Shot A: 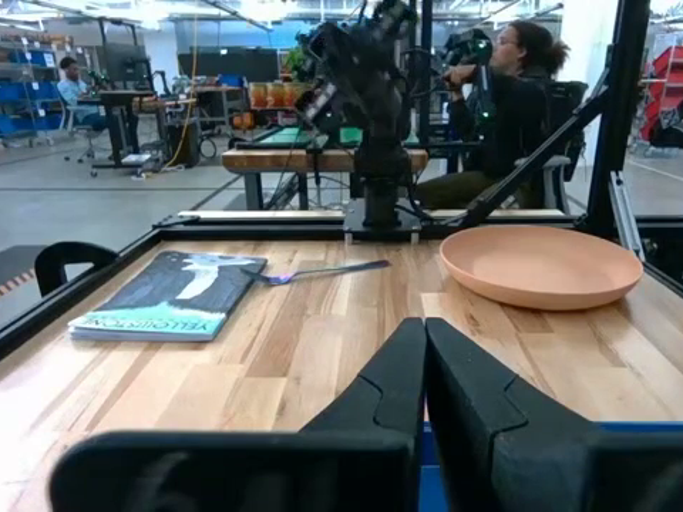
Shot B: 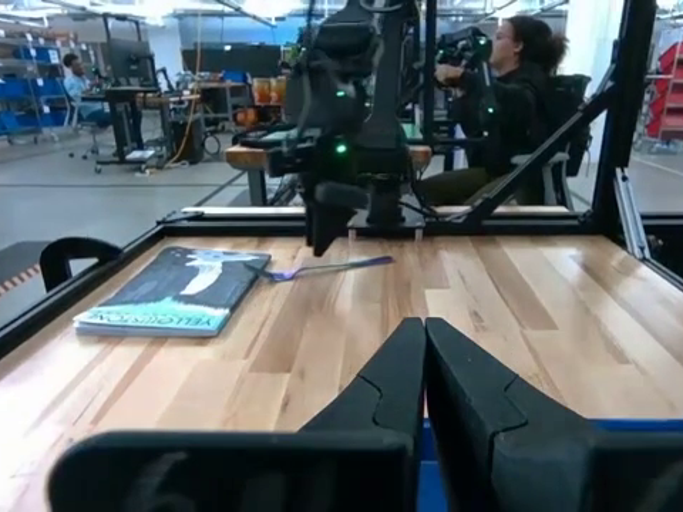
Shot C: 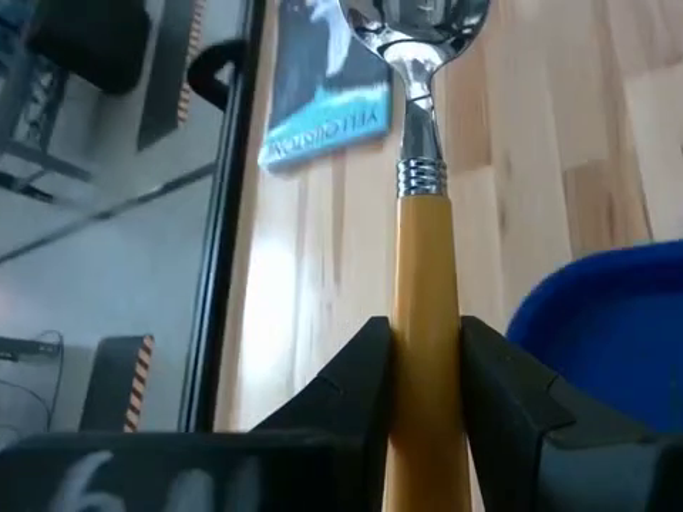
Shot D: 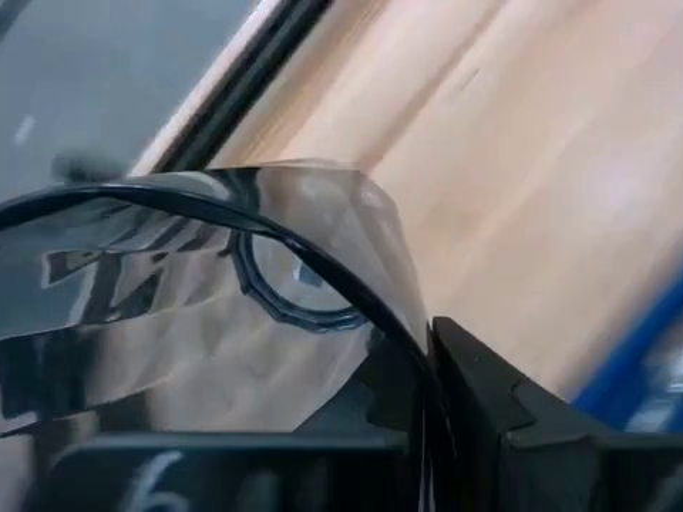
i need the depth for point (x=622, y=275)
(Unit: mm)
258 mm

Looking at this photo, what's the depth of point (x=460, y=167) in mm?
283 mm

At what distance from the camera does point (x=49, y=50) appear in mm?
1545 mm

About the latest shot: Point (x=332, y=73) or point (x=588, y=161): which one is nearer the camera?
point (x=588, y=161)

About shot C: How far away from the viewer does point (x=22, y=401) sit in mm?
3000 mm

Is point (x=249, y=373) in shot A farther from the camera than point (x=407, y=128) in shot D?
yes

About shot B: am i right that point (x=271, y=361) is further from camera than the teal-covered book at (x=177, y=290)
no

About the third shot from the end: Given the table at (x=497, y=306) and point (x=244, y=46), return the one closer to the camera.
the table at (x=497, y=306)

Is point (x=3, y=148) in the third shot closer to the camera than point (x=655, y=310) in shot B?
no

